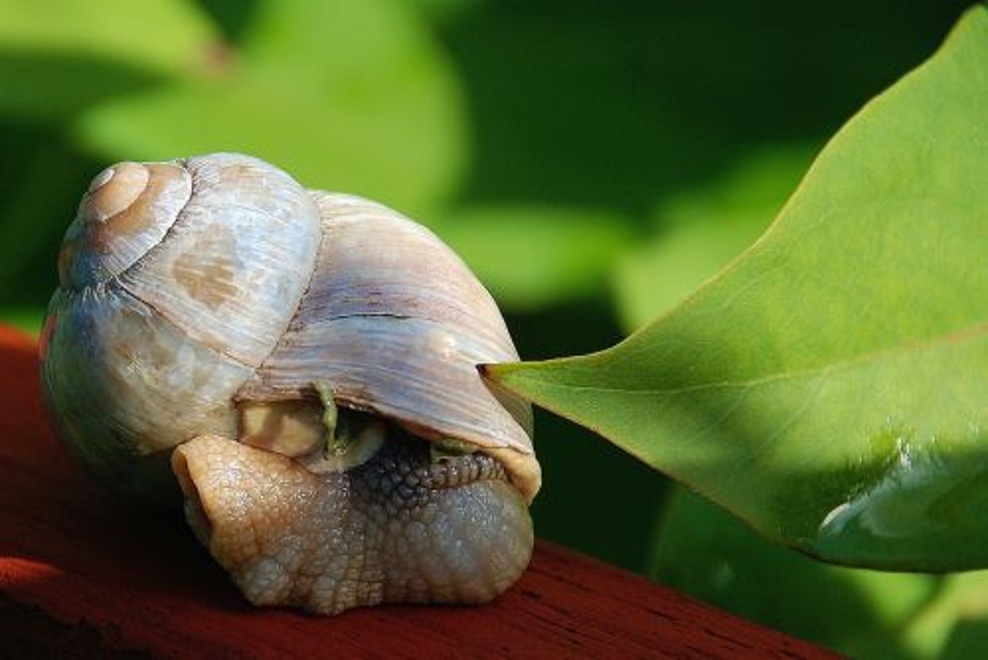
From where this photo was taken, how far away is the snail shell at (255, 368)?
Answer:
182 mm
